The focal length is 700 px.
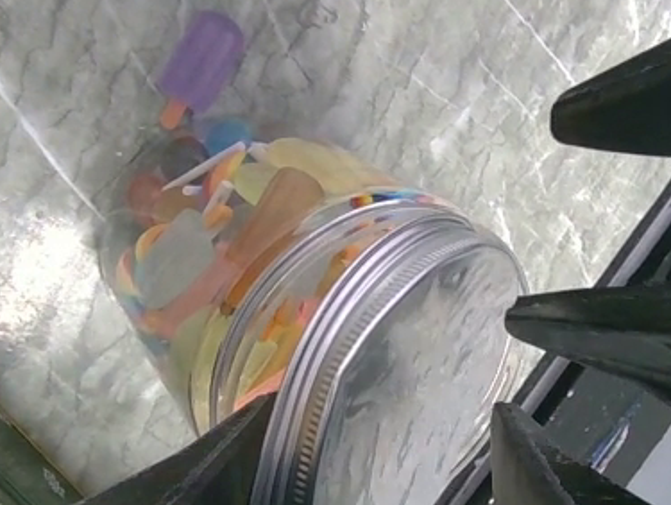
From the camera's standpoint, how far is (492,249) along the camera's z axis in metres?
0.140

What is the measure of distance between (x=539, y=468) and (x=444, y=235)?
51 mm

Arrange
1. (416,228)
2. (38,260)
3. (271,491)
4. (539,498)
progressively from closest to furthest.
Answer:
(539,498), (271,491), (416,228), (38,260)

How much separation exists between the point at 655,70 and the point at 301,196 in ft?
0.256

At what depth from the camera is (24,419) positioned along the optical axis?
22.6cm

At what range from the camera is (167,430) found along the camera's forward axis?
0.827ft

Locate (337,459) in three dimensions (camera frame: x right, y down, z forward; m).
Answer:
(0.000, 0.034, 0.115)

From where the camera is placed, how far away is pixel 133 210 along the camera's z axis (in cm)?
20.7

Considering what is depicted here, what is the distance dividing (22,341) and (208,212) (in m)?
0.083

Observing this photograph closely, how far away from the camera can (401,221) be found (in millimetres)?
137

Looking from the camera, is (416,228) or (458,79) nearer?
(416,228)

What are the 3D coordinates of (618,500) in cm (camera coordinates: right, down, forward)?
(3.6, 3.2, 8.4)

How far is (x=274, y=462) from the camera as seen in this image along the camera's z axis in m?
0.114

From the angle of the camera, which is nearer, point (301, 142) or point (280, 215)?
point (280, 215)

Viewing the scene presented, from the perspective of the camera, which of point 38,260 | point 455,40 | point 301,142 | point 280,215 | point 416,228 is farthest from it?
point 455,40

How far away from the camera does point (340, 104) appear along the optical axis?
240 millimetres

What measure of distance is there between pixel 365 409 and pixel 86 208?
0.417 feet

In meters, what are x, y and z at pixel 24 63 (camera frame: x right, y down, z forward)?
(-0.079, -0.048, 0.194)

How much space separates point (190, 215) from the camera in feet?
0.593

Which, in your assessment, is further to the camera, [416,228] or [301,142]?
[301,142]

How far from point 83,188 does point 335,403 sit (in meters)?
0.129

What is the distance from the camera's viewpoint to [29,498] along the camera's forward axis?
0.189 metres

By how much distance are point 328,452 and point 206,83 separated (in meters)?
0.137
